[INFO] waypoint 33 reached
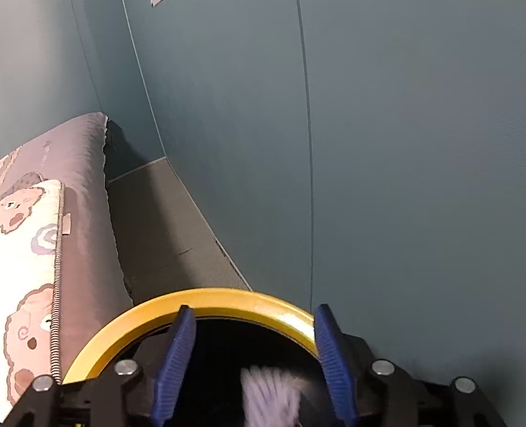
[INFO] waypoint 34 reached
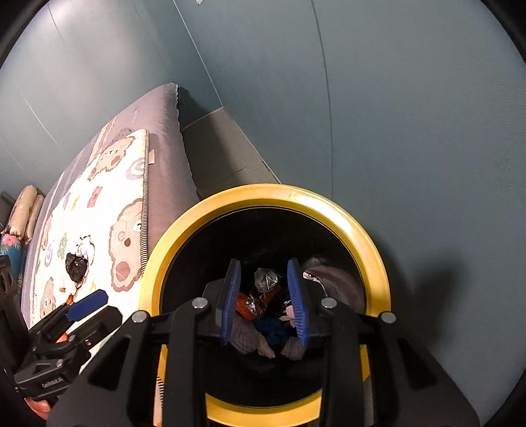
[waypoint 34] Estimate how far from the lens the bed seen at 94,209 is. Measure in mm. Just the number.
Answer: 401
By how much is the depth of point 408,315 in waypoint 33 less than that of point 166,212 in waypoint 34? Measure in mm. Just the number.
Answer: 152
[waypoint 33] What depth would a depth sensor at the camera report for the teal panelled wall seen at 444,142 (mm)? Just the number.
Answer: 155
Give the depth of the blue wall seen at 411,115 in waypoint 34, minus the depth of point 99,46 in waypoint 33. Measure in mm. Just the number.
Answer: -1059
